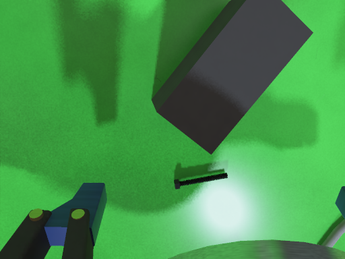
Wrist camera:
In the real scene, the bolt seen at (x=198, y=180) and the block seen at (x=230, y=69) are separated by 64 mm, point to point.
Measured from the camera, the bolt seen at (x=198, y=180) is 148 mm away.
The scene depth at the block seen at (x=230, y=69) is 105 mm.
The distance from the camera to the spot at (x=30, y=20) comes out to 127 mm.
Of the spot at (x=283, y=194) and the spot at (x=187, y=19), the shallower in depth is the spot at (x=187, y=19).
Along the camera's viewing axis, the spot at (x=62, y=195) is 145 mm out.
